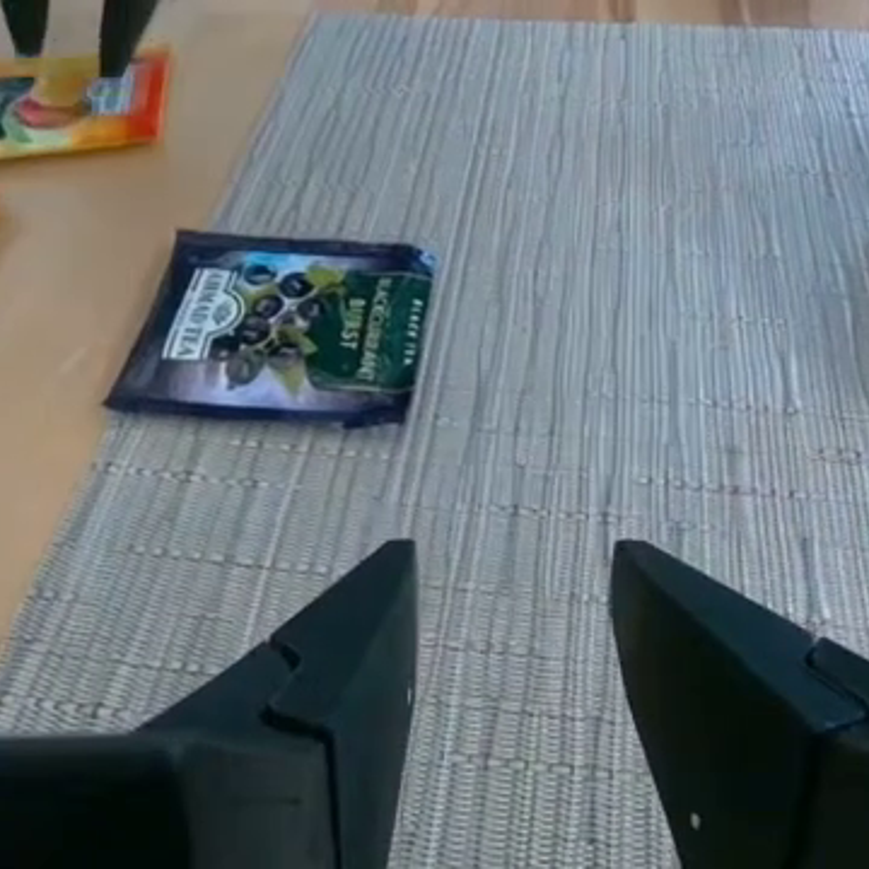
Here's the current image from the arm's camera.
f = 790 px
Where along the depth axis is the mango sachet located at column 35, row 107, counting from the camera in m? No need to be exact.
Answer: Approx. 0.27 meters
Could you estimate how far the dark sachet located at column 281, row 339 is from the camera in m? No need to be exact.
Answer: Approx. 0.21 meters
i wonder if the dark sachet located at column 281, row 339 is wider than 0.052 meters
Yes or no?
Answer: Yes
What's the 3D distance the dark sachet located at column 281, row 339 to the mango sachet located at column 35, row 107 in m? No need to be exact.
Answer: Approx. 0.15 meters
